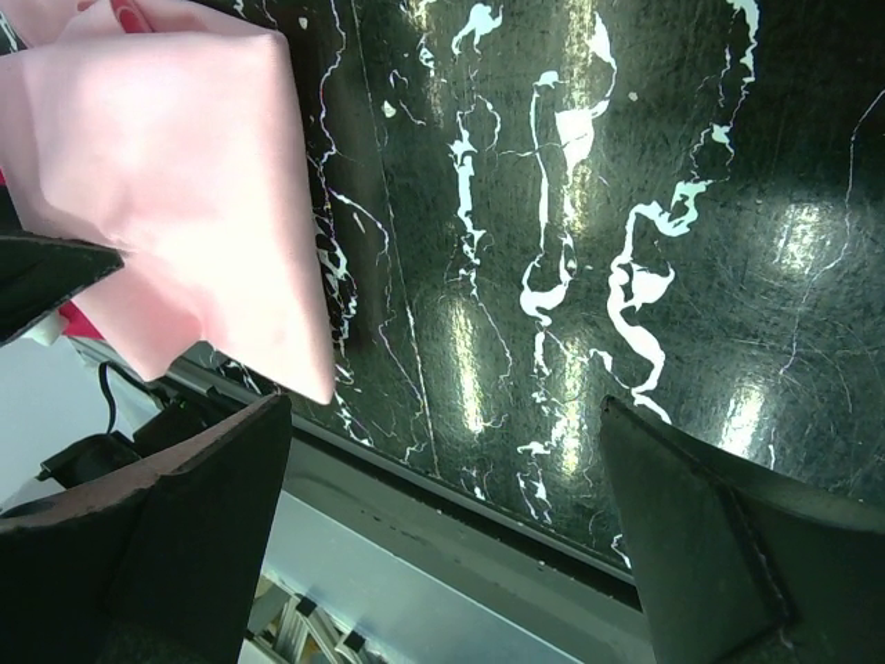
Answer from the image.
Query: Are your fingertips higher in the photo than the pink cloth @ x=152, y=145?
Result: No.
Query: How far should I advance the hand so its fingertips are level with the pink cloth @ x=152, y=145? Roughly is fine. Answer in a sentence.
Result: In the gripper's forward direction, the gap from the tips to the pink cloth @ x=152, y=145 measures 150 millimetres.
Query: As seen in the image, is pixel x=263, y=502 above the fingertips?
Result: No.
